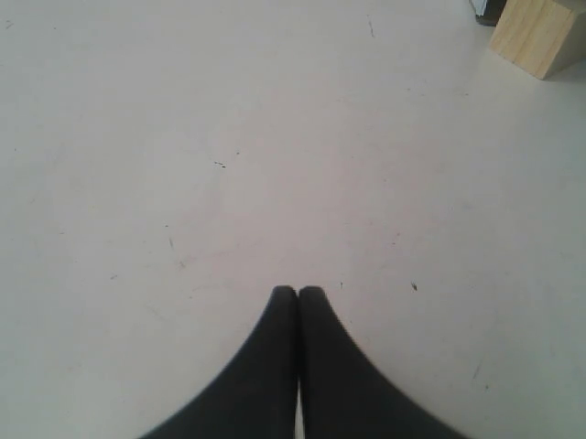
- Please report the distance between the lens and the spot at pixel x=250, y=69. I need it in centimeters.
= 43.5
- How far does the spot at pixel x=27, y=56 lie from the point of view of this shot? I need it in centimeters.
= 42.5
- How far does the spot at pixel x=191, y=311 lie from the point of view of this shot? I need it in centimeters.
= 25.2
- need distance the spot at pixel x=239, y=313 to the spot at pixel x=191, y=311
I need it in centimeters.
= 2.6
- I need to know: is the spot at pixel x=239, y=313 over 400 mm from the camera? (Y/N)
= N.
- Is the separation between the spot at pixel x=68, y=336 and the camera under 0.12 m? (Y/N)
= N.
